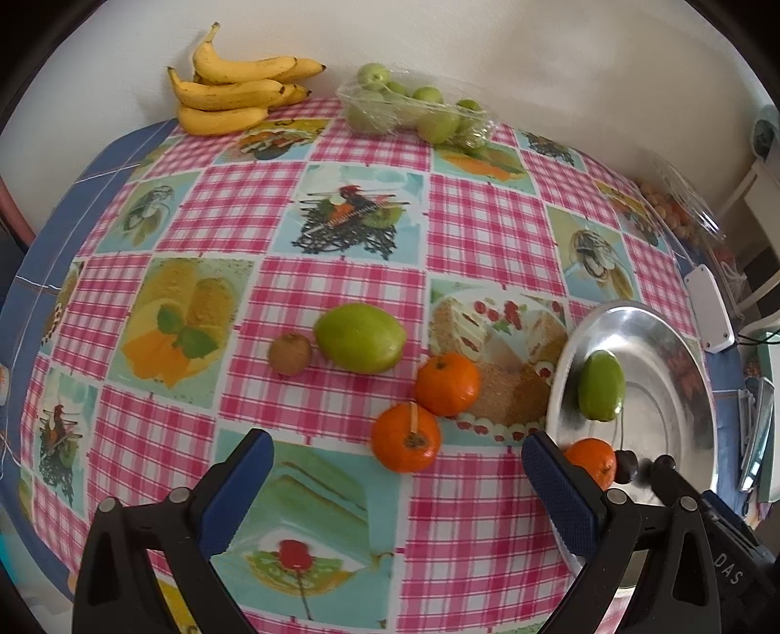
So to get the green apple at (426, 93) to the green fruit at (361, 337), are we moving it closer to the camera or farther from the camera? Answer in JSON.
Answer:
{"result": "closer"}
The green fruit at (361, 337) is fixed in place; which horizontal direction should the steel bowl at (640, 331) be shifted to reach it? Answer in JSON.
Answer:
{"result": "left"}
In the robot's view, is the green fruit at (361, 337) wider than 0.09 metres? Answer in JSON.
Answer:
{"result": false}
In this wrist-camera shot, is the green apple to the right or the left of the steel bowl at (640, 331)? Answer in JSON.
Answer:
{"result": "left"}
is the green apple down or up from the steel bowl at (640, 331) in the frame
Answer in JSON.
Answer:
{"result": "up"}
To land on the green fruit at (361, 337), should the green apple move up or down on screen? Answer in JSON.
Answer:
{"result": "down"}
